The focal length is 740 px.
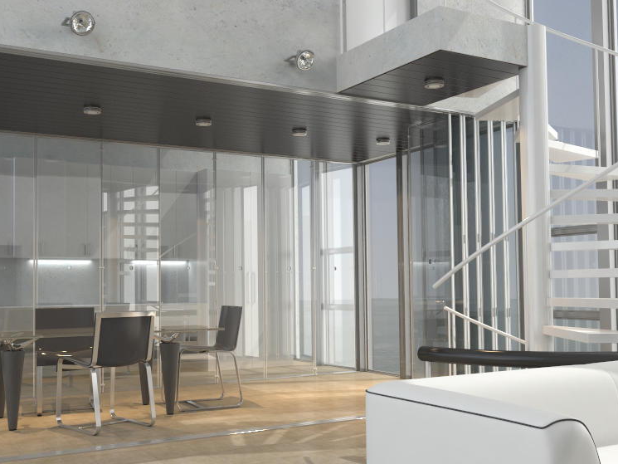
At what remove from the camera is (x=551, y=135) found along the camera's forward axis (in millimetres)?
6293

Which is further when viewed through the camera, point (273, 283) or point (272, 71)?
point (273, 283)

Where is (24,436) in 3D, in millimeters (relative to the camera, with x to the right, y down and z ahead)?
(-2138, 1533, 5392)

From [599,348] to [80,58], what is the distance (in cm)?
494

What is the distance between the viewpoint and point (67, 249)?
24.9 ft

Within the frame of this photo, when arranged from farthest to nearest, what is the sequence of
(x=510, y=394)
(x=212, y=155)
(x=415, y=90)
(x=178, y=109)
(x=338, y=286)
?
(x=338, y=286) → (x=212, y=155) → (x=178, y=109) → (x=415, y=90) → (x=510, y=394)

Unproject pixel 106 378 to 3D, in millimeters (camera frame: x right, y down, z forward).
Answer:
(-2147, 1557, 7671)

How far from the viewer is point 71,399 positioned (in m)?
7.18

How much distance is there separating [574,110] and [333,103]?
226cm

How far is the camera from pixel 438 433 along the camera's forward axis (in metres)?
2.55

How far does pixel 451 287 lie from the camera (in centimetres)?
674

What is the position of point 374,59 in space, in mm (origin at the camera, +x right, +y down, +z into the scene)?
(499, -1320, 5715)

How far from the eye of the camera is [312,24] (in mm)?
6063

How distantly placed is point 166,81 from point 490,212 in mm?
3270

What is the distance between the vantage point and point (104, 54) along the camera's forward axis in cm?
512

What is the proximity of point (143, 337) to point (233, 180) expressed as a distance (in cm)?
326

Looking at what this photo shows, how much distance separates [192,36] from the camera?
18.0 ft

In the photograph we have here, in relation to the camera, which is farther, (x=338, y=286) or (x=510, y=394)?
(x=338, y=286)

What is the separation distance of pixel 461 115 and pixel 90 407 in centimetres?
435

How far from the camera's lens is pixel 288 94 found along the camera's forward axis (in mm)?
6143

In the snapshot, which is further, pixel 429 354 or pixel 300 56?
pixel 300 56

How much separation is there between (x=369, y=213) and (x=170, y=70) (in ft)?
15.2

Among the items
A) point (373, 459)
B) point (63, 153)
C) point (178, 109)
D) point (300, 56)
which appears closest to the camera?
point (373, 459)
